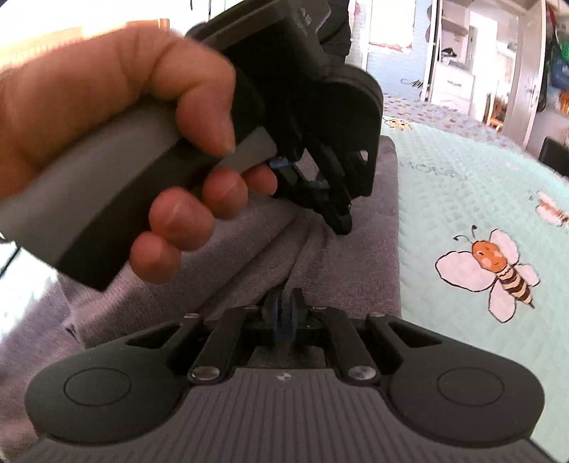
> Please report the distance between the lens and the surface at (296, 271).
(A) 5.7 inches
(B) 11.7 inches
(A)
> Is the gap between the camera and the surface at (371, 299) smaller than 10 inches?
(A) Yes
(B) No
(A)
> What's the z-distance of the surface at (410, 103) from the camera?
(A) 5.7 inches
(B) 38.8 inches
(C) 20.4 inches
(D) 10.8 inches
(B)
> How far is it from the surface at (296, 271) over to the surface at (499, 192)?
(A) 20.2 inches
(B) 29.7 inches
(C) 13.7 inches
(C)
